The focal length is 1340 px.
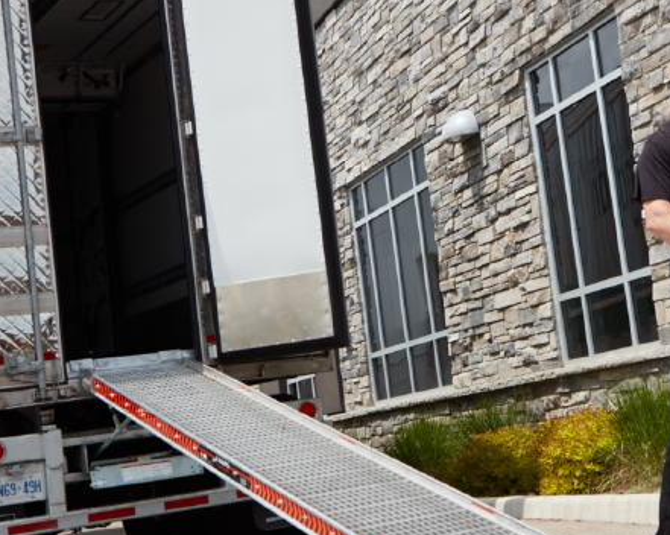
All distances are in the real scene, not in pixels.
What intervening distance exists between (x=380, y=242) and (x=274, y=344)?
24.2 feet

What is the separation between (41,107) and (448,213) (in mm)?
4398

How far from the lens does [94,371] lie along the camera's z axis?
8.70 metres

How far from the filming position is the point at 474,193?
44.3 ft

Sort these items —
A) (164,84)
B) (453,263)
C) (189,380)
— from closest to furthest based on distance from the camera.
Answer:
(189,380), (164,84), (453,263)

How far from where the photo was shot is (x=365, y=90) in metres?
16.2

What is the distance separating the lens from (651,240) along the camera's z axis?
1055cm

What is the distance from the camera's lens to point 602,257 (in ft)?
37.4

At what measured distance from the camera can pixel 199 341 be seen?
889 centimetres

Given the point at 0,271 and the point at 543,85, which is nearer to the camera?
the point at 0,271

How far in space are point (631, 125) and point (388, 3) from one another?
5238 mm

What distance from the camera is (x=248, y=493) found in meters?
6.89

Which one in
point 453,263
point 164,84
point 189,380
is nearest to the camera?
point 189,380

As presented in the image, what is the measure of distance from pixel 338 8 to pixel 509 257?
538 centimetres

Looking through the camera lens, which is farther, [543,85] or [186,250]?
[543,85]

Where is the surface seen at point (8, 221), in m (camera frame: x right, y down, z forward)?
(-2.03, -0.29, 8.60)

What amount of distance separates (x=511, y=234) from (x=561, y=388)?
177 centimetres

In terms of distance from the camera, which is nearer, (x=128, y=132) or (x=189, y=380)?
(x=189, y=380)

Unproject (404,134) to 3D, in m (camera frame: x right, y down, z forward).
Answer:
(0.78, -1.49, 14.99)

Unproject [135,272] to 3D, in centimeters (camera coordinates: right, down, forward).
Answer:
(-169, 4, 1168)

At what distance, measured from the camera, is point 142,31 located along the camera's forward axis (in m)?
10.9

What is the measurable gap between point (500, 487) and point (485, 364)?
3283mm

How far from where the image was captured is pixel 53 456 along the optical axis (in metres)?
8.26
